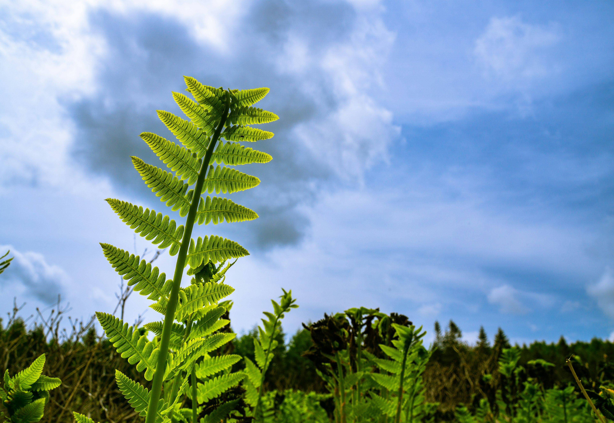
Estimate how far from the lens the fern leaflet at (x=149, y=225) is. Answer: 35.0 cm
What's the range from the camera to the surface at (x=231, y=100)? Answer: 39.1 cm
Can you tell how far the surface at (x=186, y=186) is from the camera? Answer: 37.2 cm
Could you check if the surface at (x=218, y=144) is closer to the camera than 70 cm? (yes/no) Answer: yes
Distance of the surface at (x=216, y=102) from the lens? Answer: 38.7 cm
